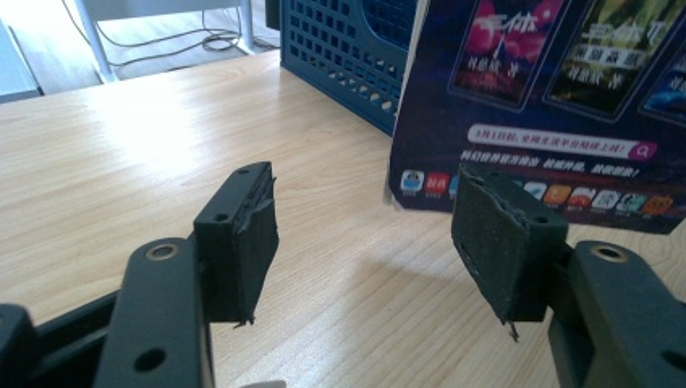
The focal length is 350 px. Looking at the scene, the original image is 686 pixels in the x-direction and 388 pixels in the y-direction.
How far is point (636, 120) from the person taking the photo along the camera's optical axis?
7.03 inches

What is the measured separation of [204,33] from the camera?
6.614 feet

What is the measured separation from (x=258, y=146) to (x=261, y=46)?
5.974ft

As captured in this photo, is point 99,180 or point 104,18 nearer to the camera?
point 99,180

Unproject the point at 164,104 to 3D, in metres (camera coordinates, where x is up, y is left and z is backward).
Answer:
(0.096, 0.191, -0.373)

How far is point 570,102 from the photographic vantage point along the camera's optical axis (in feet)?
0.584

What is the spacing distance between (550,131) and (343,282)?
152mm

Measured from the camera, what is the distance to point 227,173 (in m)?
0.302

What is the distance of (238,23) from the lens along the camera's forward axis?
82.77 inches

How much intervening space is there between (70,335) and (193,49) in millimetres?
2090

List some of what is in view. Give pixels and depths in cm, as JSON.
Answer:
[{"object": "blue rack", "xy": [348, 49], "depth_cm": 38.0}]

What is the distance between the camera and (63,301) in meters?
0.205

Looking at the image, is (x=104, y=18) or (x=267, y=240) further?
(x=104, y=18)

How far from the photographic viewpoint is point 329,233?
265 mm

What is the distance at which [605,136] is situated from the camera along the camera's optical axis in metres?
0.186

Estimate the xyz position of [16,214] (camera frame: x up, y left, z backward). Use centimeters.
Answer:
(-1.4, 23.2, -24.8)

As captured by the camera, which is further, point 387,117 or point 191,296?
point 387,117

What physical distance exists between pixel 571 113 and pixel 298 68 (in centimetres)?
34.4
